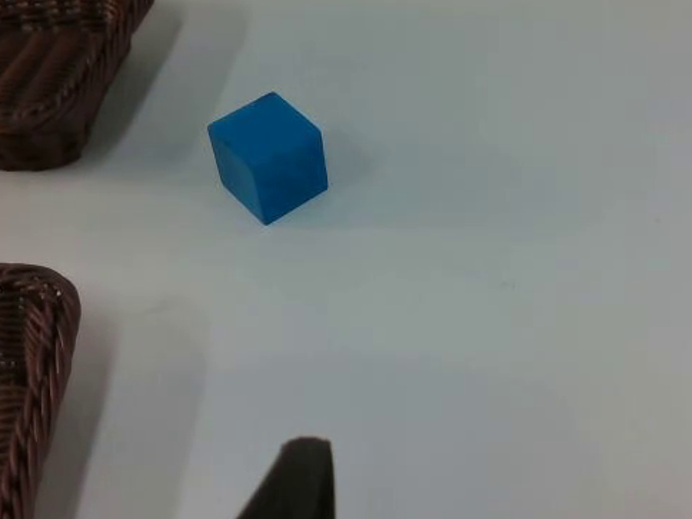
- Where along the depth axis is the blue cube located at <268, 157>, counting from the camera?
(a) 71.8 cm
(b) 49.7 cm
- b
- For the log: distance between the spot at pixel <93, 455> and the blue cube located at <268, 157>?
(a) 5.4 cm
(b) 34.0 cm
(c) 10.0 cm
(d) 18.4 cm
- d
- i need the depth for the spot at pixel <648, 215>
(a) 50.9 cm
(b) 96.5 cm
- a
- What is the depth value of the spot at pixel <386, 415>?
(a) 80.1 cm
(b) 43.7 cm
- b
